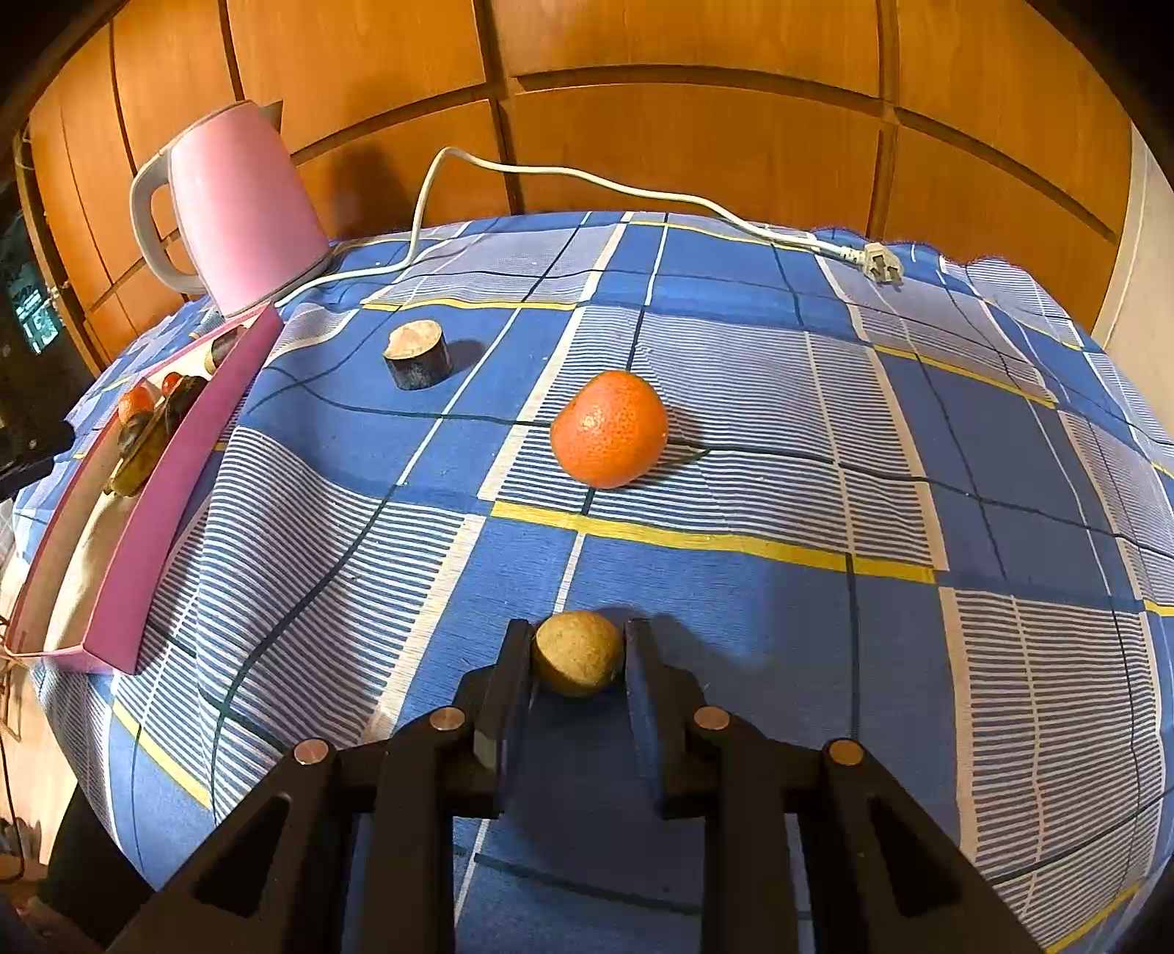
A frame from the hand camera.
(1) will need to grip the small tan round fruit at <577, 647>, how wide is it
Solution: 0.9in
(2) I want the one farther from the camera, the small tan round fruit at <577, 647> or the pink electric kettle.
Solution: The pink electric kettle sits farther back.
